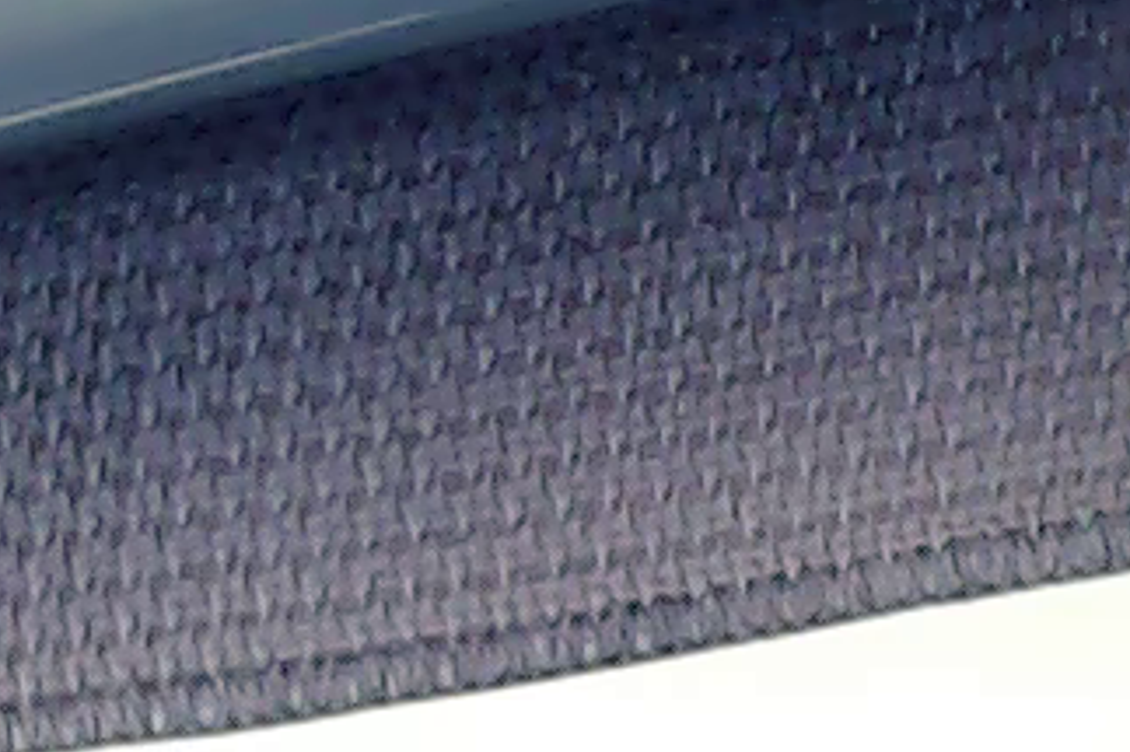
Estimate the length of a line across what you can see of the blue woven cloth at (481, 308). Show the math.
Actual span ≈ 7.9 cm
Edges: (437, 56), (545, 670)
Span in pixels = √((545 − 437)² + (670 − 56)²) = 623 px
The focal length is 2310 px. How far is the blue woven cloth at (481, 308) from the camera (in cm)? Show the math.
Distance from the camera = focal length × actual span ÷ span in pixels = 2310 × 7.9 ÷ 623 = 29.3 cm
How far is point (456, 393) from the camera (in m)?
0.29
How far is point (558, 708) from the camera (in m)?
0.31
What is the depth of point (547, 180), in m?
0.29
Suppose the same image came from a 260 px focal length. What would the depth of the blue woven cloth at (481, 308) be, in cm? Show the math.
Distance from the camera = focal length × actual span ÷ span in pixels = 260 × 7.9 ÷ 623 = 3.3 cm
